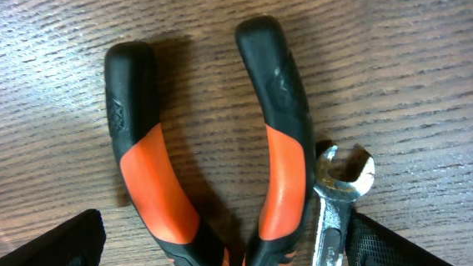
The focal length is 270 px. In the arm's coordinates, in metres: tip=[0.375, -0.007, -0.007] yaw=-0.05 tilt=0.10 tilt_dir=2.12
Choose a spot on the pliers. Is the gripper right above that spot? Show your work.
Pliers: pixel (193, 247)
Spot straight below the gripper: (224, 213)
Gap right in the image ≈ -0.009 m
Gap up in the image ≈ 0.000 m
Image right, in the arm's axes = (cos(yaw), sin(yaw)) = (cos(-0.05), sin(-0.05)) = (0.999, -0.050)
Image up, in the arm's axes = (-sin(yaw), cos(yaw)) = (0.050, 0.999)
Move = gap right × image right + gap up × image up = -0.009 × (0.999, -0.050) + 0.000 × (0.050, 0.999) = (-0.009, 0.000) m
New position = tip + move = (0.375, -0.007) + (-0.009, 0.000) = (0.366, -0.007) m
Length of the move = √((-0.009)² + 0.000²) = 0.009 m
Lined up (within 0.02 m)? 0.009 < 0.02, so yes
